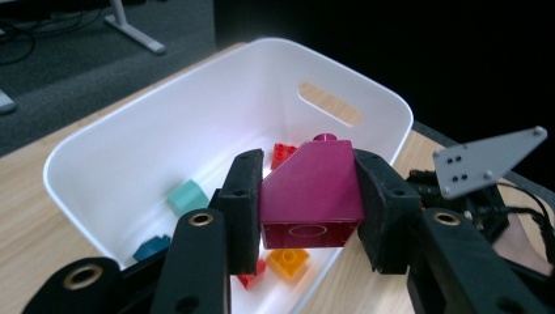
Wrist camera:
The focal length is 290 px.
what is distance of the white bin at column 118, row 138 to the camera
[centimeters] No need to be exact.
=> 22cm
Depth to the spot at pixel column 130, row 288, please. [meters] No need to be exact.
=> 0.06m
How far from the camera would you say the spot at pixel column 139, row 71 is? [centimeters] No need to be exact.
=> 149cm
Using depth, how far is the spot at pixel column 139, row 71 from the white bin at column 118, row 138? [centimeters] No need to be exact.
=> 148cm
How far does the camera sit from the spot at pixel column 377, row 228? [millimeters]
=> 79mm
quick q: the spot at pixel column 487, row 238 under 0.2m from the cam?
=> No
